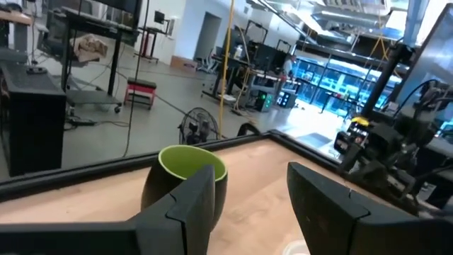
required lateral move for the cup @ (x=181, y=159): left
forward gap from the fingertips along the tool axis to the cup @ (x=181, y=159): 18 cm
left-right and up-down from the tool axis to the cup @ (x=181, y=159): left by 7 cm, then down by 9 cm
